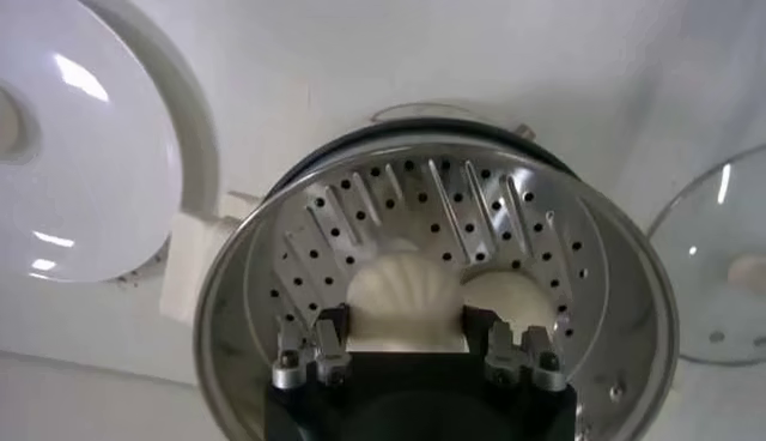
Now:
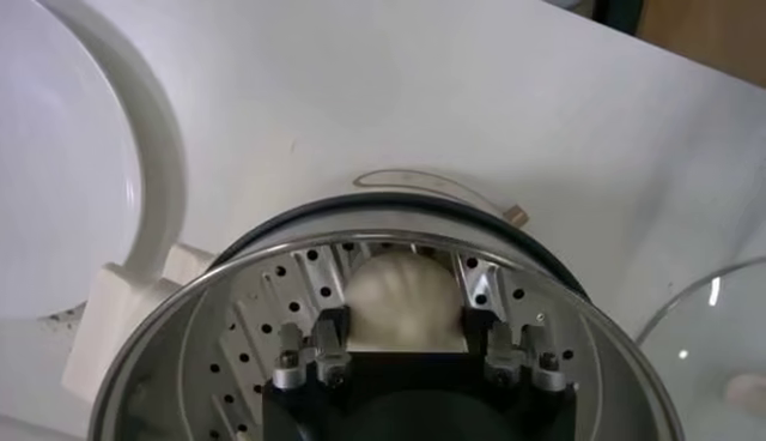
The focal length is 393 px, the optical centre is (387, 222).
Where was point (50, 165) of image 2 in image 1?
[94, 142]
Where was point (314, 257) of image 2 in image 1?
[347, 186]
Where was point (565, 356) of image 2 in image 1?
[574, 247]
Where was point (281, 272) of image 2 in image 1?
[321, 203]
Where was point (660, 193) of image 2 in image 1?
[660, 95]
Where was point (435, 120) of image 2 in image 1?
[438, 51]
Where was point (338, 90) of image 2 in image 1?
[343, 34]
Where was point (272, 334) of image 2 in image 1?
[319, 258]
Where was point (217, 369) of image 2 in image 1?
[276, 294]
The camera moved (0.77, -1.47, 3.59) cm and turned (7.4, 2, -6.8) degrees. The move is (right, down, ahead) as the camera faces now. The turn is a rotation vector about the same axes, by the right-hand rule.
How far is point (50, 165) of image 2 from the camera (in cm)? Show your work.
In image 1: (94, 142)
Lens distortion: small
Without the rotation = (94, 142) rotated by (-7.4, -2, 6.8) degrees = (88, 157)
Shift in x = 88 - 50 = 38 px
Pixels from centre = 88 - 387 = -299 px
Depth = (focal length * move right - pixels from centre * move ahead) / shift = (393 * 0.77 - (-299) * 3.59) / 38 = (302.61 - (-1073.41)) / 38 = 1376.02 / 38 = 36.2 cm
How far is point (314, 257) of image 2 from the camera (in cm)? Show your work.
In image 1: (347, 186)
Lens distortion: small
Without the rotation = (347, 186) rotated by (-7.4, -2, 6.8) degrees = (335, 231)
Shift in y = 231 - 257 = -26 px
Pixels from centre = 231 - 222 = 9 px
Depth = (focal length * move down - pixels from centre * move ahead) / shift = (393 * (-1.47) - 9 * 3.59) / (-26) = (-577.71 - 32.31) / (-26) = -610.02 / (-26) = 23.5 cm
